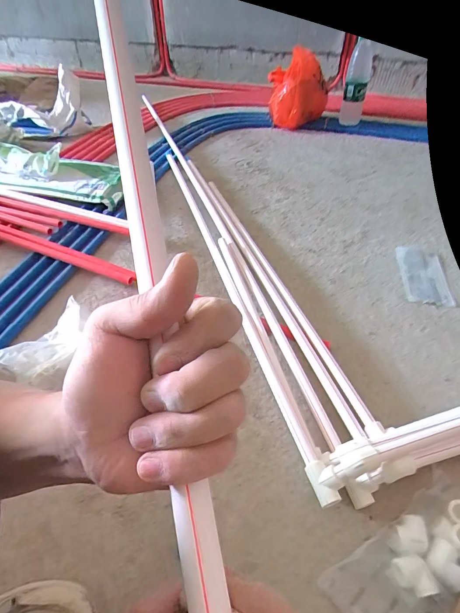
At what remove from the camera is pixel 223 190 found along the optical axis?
1114 mm

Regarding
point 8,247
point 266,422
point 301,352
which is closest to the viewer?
point 266,422

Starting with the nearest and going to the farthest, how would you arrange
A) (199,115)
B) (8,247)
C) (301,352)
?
(301,352), (8,247), (199,115)

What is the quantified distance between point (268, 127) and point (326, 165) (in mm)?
421

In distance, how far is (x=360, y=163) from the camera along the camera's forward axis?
1.23m

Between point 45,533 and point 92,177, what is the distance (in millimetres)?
997

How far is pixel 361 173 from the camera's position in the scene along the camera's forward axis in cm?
119.1

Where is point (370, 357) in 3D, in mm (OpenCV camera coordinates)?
(278, 102, 662)

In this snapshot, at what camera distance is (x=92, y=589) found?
42.3 centimetres

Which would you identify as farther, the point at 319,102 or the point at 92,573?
the point at 319,102

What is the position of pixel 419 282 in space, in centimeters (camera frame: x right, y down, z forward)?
(46.1, -5.9, 81.3)

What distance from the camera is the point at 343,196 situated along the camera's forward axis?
1.09 meters

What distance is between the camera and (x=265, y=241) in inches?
36.74

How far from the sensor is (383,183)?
1146 mm

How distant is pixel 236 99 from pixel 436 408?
1.82 m

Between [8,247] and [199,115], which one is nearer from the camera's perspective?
[8,247]

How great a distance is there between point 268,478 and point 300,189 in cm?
92.4

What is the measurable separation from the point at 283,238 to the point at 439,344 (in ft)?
1.53

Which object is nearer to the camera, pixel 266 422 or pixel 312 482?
pixel 312 482

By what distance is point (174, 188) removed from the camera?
1138mm

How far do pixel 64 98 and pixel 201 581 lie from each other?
1.65m

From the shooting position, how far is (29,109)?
4.141 ft

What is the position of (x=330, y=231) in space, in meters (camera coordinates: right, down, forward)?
(0.289, -0.215, 0.959)
